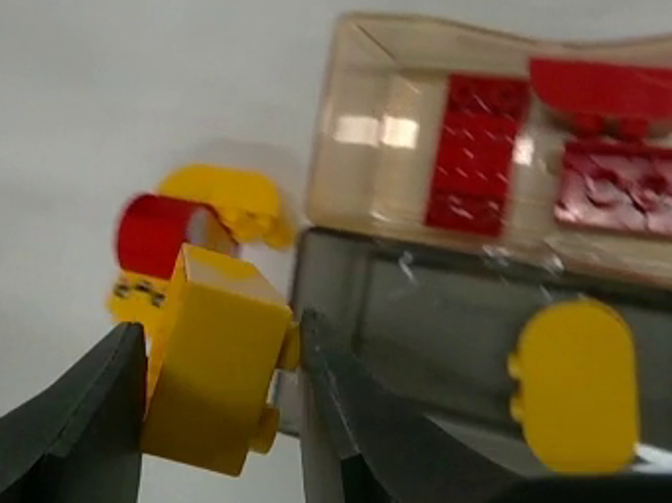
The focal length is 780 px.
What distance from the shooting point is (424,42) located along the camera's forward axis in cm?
30.0

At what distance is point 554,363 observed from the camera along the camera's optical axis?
294 millimetres

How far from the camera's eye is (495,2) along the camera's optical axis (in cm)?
33.6

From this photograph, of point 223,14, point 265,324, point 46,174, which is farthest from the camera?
point 46,174

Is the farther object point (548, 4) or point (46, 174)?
point (46, 174)

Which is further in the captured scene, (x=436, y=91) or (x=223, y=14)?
(x=223, y=14)

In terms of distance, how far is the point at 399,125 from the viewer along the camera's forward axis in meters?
0.350

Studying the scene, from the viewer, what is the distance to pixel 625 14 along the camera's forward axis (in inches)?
12.55

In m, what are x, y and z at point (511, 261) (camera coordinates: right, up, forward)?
(0.064, -0.003, 0.296)

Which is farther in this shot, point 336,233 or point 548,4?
point 548,4

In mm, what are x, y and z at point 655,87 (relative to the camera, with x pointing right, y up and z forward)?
(111, 58, 284)

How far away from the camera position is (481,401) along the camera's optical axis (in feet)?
1.100

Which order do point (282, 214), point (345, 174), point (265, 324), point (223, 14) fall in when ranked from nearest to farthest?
point (265, 324), point (345, 174), point (282, 214), point (223, 14)

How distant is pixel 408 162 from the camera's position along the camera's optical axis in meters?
0.348

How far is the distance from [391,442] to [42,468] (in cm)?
3.6

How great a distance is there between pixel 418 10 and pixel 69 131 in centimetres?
19.7

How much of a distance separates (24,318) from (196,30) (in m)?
0.185

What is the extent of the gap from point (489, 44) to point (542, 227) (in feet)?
0.254

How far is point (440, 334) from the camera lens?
34.2 cm

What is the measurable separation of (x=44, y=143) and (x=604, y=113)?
28.8 centimetres

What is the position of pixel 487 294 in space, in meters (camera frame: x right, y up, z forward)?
(0.062, -0.018, 0.335)

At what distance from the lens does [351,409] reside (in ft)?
0.310

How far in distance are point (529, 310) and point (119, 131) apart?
0.223 metres
